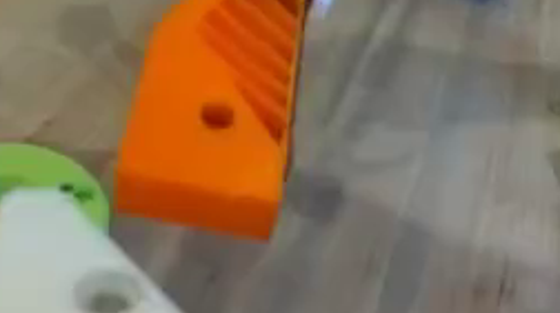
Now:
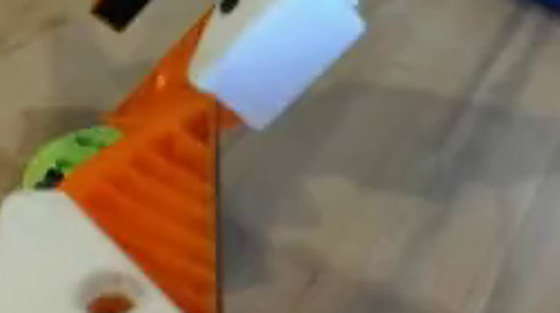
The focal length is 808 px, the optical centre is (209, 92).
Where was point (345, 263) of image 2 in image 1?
[246, 252]
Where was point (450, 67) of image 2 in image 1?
[331, 42]
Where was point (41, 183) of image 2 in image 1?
out of view
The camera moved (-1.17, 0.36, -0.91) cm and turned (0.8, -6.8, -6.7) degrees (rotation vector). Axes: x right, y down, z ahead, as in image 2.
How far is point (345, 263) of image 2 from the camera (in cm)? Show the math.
Same point in image 1: (246, 252)
Lens distortion: small
Corrected for the turn = (246, 252) rotated by (-0.8, 6.8, 6.7) degrees = (323, 275)
Disparity in x = 323 - 345 = -22 px
Pixels from centre = 323 - 209 = 114 px
Depth = (focal length * move right - pixels from centre * move ahead) / disparity = (808 * (-1.17) - 114 * (-0.91)) / (-22) = (-945.36 - (-103.74)) / (-22) = -841.62 / (-22) = 38.3 cm
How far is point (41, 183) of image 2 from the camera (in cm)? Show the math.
Same point in image 1: out of view, so can't triangulate
Estimated depth ≈ 35.6 cm
